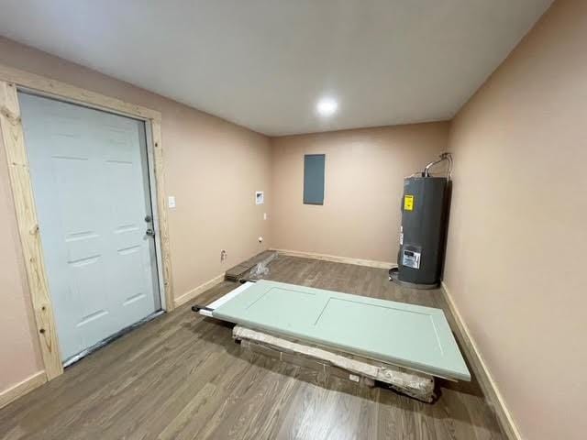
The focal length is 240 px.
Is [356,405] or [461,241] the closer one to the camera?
[356,405]

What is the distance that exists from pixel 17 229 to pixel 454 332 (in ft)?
11.9

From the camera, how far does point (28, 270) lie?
158 centimetres

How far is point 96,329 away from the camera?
2.07 meters

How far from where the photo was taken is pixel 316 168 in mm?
4320

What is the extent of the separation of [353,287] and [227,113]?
9.44ft

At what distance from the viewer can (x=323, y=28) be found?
141cm

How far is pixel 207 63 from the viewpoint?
1.81m

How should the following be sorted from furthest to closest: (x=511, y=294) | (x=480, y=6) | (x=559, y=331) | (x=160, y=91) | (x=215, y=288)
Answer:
(x=215, y=288) > (x=160, y=91) > (x=511, y=294) > (x=480, y=6) > (x=559, y=331)

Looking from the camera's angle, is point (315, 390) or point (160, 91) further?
point (160, 91)

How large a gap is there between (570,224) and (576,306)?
346 millimetres

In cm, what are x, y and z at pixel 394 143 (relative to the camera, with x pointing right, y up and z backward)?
(162, 122, -375)

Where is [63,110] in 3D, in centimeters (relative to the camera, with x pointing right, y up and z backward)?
(-173, 82, -177)

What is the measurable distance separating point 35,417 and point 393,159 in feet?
14.8

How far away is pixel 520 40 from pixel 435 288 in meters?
2.75

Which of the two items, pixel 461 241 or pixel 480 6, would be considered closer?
pixel 480 6

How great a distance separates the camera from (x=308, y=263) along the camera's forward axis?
429 centimetres

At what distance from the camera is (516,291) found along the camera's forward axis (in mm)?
1404

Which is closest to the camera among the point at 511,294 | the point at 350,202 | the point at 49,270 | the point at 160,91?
the point at 511,294

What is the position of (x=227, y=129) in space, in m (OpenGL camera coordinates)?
(-0.95, 1.31, -3.42)

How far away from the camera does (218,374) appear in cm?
178

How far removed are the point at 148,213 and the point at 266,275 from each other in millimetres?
1914

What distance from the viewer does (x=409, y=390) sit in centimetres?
157
